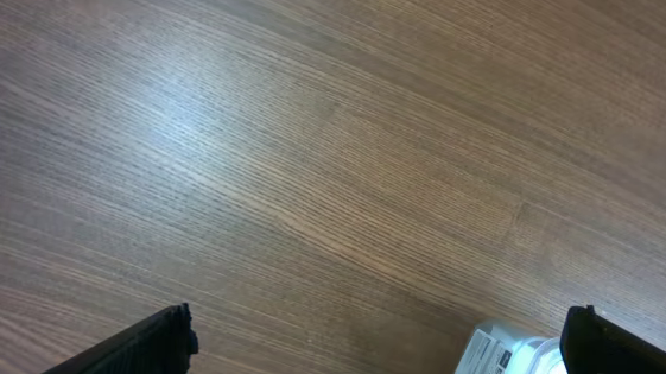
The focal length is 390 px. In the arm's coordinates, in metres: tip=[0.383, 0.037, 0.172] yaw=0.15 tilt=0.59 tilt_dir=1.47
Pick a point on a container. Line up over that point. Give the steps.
Container: pixel (512, 371)
Where the gripper would land: (335, 266)
Gap right in the image ~ 0.093 m
Gap up in the image ~ -0.052 m
Image right, in the arm's axes = (cos(yaw), sin(yaw)) = (cos(0.15), sin(0.15)) = (0.989, 0.149)
Image up, in the arm's axes = (-sin(yaw), cos(yaw)) = (-0.149, 0.989)
Move = gap right * image right + gap up * image up = 0.093 * (0.989, 0.149) + (-0.052) * (-0.149, 0.989) = (0.100, -0.038) m
Goal = tip + move = (0.383, 0.037) + (0.100, -0.038) = (0.483, -0.001) m
Length of the move = sqrt(0.100**2 + (-0.038)**2) = 0.107 m
Lined up already (within 0.02 m)? 0.107 >= 0.02, so no
